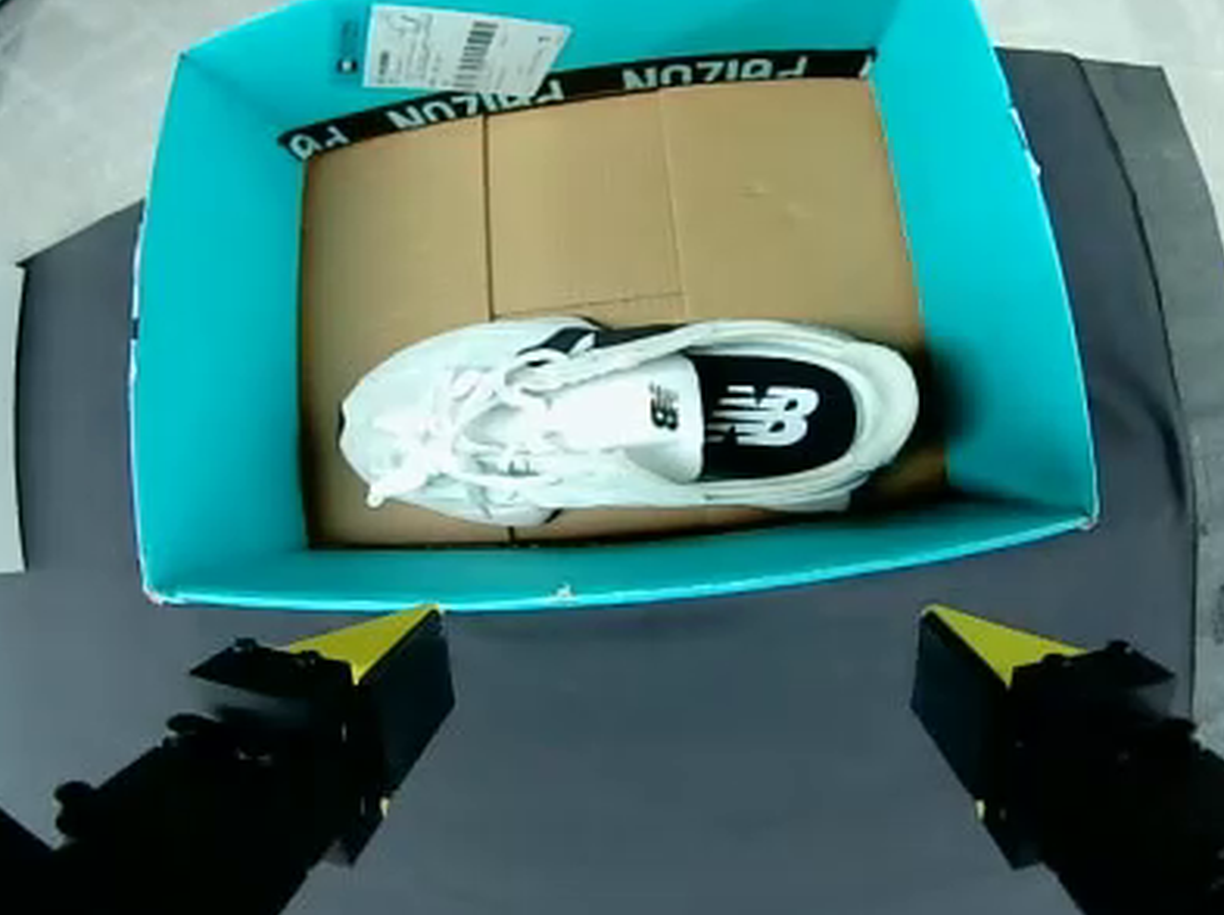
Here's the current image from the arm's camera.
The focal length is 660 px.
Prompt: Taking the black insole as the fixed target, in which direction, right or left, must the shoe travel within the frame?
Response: right

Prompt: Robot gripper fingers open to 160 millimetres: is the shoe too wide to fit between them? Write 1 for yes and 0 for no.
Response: 0

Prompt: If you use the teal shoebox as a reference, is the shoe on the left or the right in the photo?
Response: left

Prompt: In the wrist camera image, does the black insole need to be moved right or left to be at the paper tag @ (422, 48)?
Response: left

